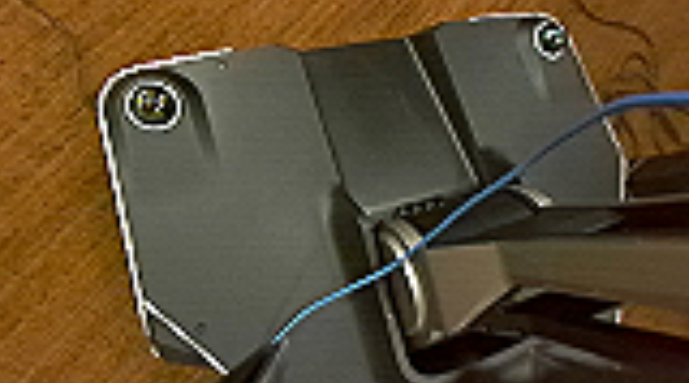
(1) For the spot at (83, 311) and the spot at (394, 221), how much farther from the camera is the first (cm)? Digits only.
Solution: 21.9
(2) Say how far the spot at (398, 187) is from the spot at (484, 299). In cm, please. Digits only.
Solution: 19.7
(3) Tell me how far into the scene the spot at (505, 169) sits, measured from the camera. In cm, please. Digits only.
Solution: 51.7
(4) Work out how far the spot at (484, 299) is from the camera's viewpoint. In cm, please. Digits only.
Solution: 31.3
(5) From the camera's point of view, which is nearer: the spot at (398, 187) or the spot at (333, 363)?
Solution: spot at (333, 363)
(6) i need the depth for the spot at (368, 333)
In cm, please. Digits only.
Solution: 39.9
